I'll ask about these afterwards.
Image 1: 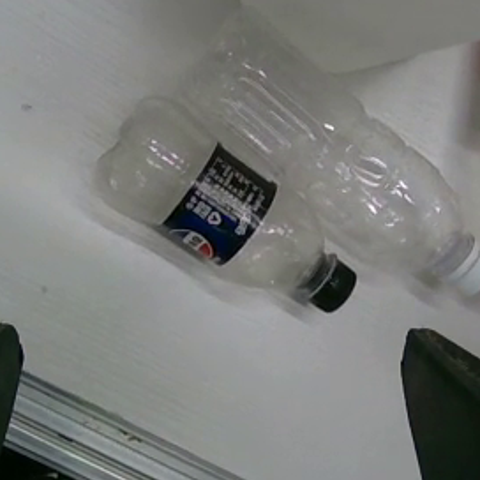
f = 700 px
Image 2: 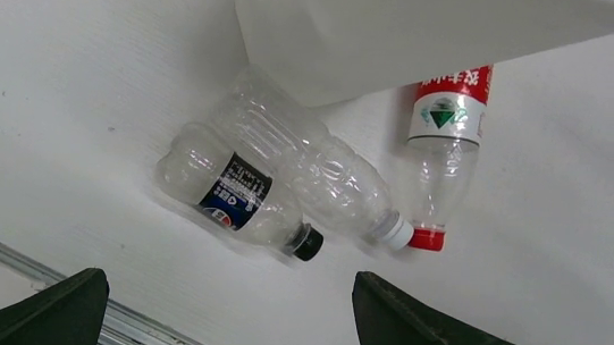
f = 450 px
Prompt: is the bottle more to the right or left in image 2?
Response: Left

